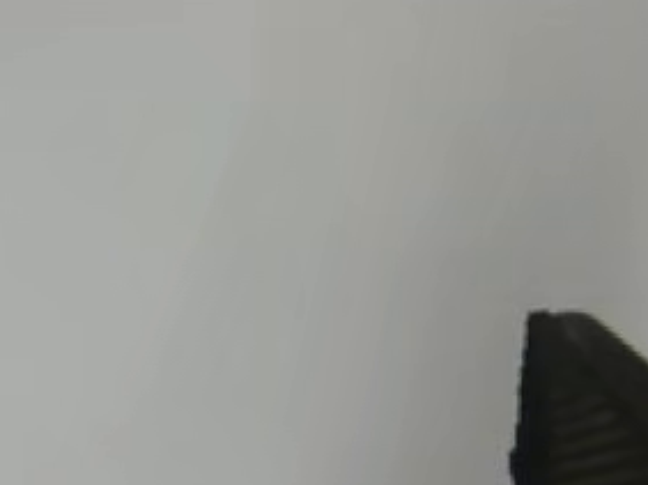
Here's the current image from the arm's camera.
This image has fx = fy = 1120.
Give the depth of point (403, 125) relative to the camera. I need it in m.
Roughly 0.412 metres
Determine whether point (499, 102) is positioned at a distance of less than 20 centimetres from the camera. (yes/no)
No
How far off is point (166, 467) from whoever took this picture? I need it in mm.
Roughly 390 millimetres
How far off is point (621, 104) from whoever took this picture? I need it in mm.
Roughly 422 millimetres
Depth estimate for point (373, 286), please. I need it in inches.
Roughly 15.9 inches
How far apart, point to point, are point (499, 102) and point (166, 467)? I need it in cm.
Roughly 17.7 centimetres
